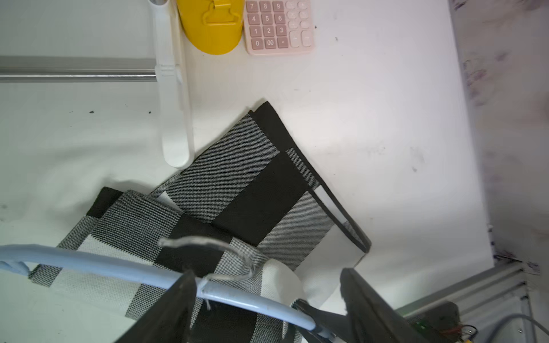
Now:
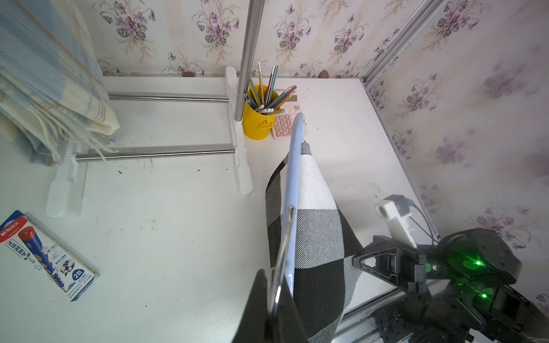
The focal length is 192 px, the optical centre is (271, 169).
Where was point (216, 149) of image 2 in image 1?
[124, 71]
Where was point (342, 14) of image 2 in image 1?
out of view
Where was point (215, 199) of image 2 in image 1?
[124, 170]
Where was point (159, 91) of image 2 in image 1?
out of view
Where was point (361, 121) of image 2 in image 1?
[420, 30]
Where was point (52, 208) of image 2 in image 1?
out of view
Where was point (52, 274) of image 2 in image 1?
out of view
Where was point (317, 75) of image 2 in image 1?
out of view
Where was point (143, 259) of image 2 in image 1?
out of view
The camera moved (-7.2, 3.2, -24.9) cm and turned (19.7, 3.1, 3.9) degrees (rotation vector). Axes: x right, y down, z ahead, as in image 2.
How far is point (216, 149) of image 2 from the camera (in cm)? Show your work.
Match in image 1: (124, 71)
Lens distortion: small, but non-square pixels can throw off triangulation
Depth ≈ 52.6 cm
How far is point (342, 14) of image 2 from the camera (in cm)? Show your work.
Match in image 1: out of view, so can't triangulate
Depth ≈ 60.5 cm
